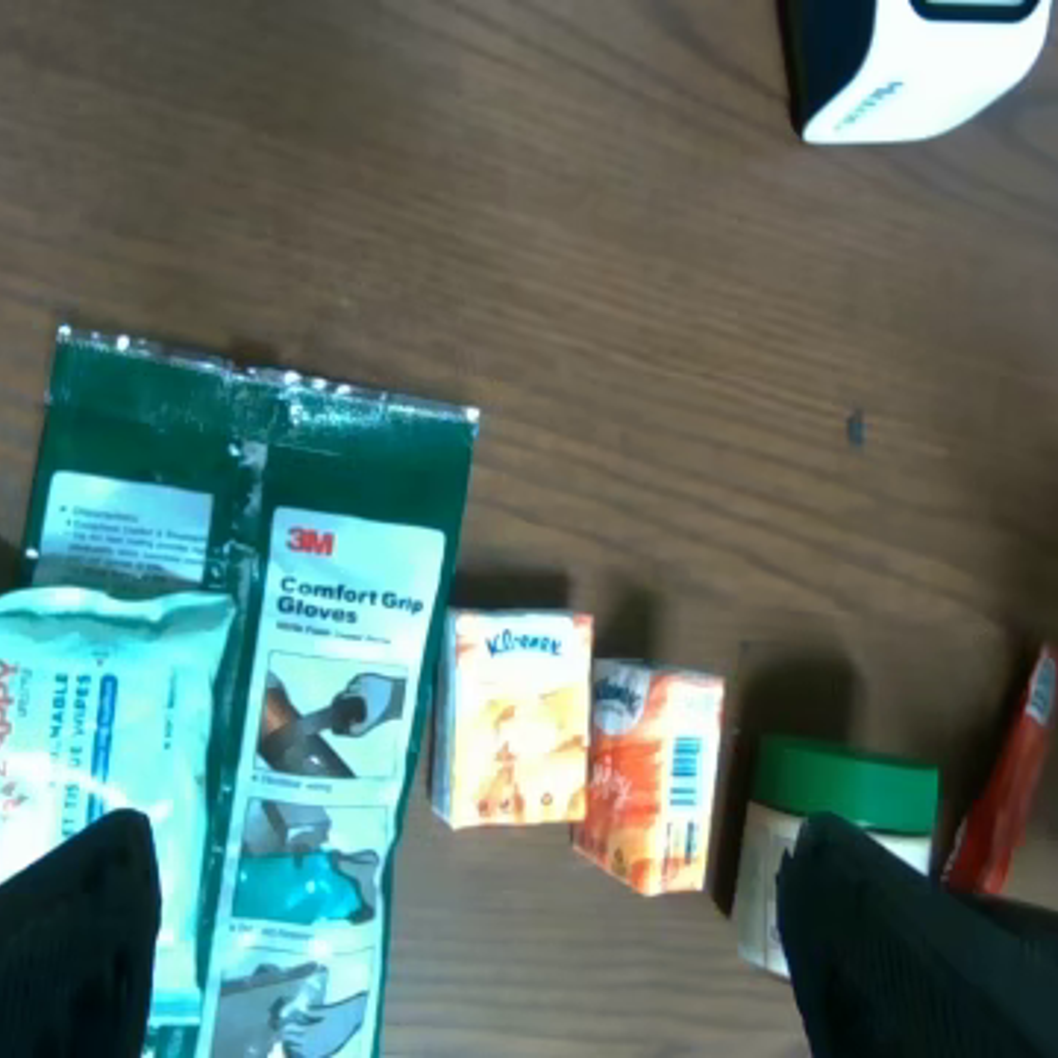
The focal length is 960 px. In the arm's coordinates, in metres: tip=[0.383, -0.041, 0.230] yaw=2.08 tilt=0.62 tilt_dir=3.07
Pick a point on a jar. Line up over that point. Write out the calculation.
Jar: pixel (818, 777)
Spot straight below the gripper: (206, 671)
Offset right in the image ≈ 0.214 m
Offset up in the image ≈ -0.041 m
Image right, in the arm's axes = (cos(yaw), sin(yaw)) = (cos(2.08), sin(2.08)) = (-0.487, 0.873)
Image up, in the arm's axes = (-sin(yaw), cos(yaw)) = (-0.873, -0.487)
Move = offset right · image right + offset up · image up = 0.214 · (-0.487, 0.873) + (-0.041) · (-0.873, -0.487) = (-0.068, 0.207) m
Goal = tip + move = (0.383, -0.041) + (-0.068, 0.207) = (0.315, 0.166) m
Length of the move = √((-0.068)² + 0.207²) = 0.218 m
Lined up to begin with (within 0.02 m)? 0.218 ≥ 0.02, so no
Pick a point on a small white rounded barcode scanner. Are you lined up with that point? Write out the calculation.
Small white rounded barcode scanner: pixel (903, 63)
Spot straight below the gripper: (206, 671)
Offset right in the image ≈ 0.245 m
Offset up in the image ≈ 0.226 m
Image right, in the arm's axes = (cos(yaw), sin(yaw)) = (cos(2.08), sin(2.08)) = (-0.487, 0.873)
Image up, in the arm's axes = (-sin(yaw), cos(yaw)) = (-0.873, -0.487)
Move = offset right · image right + offset up · image up = 0.245 · (-0.487, 0.873) + 0.226 · (-0.873, -0.487) = (-0.317, 0.104) m
Goal = tip + move = (0.383, -0.041) + (-0.317, 0.104) = (0.066, 0.063) m
Length of the move = √((-0.317)² + 0.104²) = 0.334 m
Lined up (within 0.02 m)? 0.334 ≥ 0.02, so no
